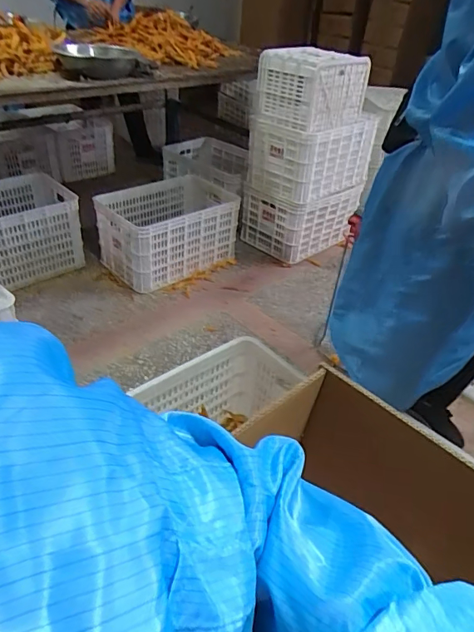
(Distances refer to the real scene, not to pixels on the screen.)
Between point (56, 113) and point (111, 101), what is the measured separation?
0.300 metres

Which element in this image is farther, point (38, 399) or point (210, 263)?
point (210, 263)

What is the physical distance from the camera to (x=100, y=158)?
2.500 meters

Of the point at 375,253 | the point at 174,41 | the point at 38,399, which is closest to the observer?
the point at 38,399

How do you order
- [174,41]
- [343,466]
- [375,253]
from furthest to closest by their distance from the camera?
[174,41]
[375,253]
[343,466]

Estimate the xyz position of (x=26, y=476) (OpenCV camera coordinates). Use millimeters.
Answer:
(-79, 60, 174)

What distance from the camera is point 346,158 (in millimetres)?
1923

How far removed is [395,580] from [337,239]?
6.557 feet

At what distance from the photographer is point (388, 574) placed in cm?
29.4

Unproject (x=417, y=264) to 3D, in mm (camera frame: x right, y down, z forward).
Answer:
(315, -90, 809)

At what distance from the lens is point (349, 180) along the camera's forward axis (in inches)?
80.53

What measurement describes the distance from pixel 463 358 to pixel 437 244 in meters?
0.325

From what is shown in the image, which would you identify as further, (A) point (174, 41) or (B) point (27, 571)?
(A) point (174, 41)

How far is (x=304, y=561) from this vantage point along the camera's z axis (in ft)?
0.971

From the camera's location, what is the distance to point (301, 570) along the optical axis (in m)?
0.290

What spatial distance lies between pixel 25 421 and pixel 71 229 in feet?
5.543

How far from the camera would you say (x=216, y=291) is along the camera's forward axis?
182.4cm

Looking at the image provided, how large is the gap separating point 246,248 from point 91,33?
1.187 metres

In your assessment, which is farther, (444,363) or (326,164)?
(326,164)

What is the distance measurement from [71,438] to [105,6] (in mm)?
2388

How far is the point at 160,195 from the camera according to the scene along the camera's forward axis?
2.019 meters

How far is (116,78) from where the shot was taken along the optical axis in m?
1.420

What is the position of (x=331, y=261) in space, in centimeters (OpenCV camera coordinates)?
(41.4, -23.9, 203.9)
